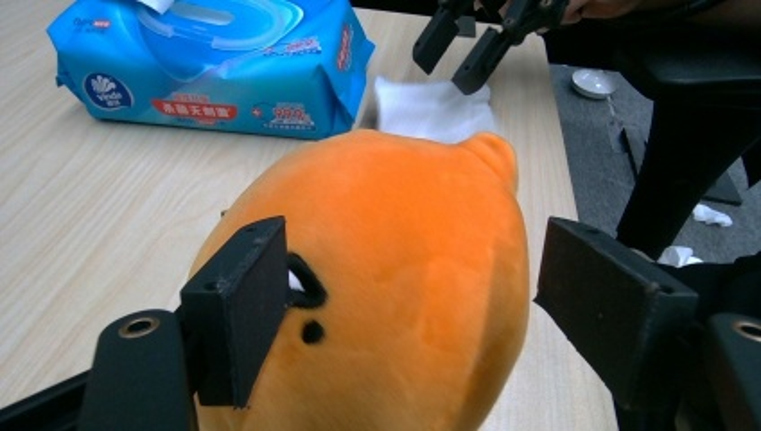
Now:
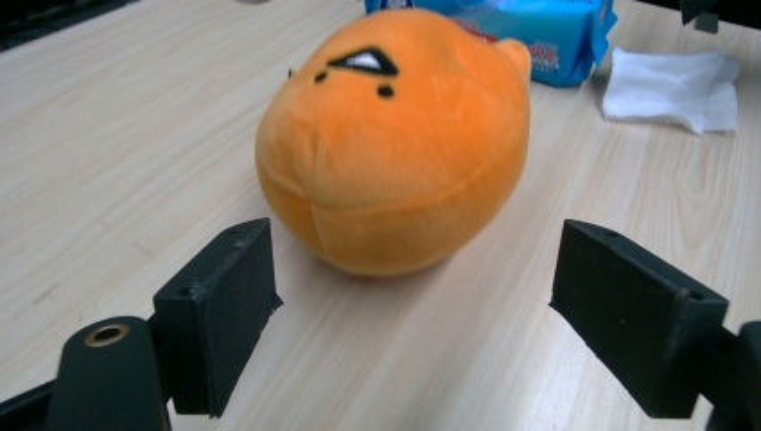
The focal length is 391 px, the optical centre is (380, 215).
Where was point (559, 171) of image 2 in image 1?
hidden
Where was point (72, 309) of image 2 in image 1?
out of view
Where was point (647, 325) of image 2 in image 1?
on the gripper
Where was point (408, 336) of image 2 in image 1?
out of view
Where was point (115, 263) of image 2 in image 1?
out of view
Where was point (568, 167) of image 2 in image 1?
hidden
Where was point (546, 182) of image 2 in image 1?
hidden
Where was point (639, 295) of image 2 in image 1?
on the gripper
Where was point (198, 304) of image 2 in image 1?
on the gripper
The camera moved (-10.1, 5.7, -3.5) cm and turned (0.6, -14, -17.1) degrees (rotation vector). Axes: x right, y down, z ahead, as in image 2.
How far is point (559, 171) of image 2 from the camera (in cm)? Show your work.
In image 1: hidden, so can't triangulate
Depth ≈ 26.2 cm
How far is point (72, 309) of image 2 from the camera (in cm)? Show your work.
In image 1: out of view, so can't triangulate
Depth ≈ 19.0 cm
